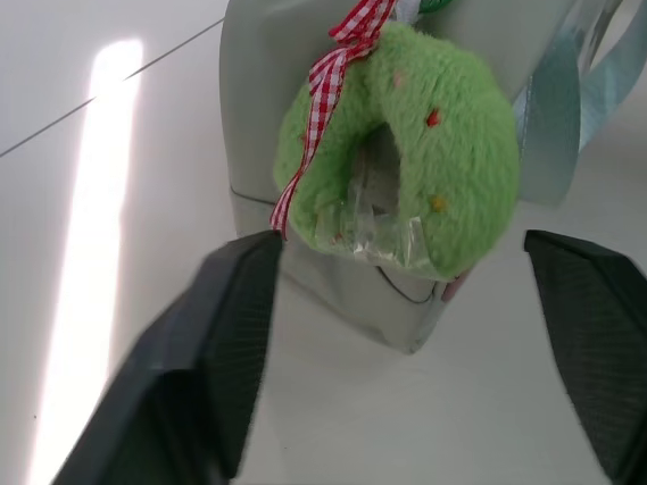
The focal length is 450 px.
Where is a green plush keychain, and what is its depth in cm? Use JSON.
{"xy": [444, 107], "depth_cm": 9.6}
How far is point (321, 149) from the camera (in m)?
0.116
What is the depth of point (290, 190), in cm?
12.0
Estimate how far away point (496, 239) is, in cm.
9.8
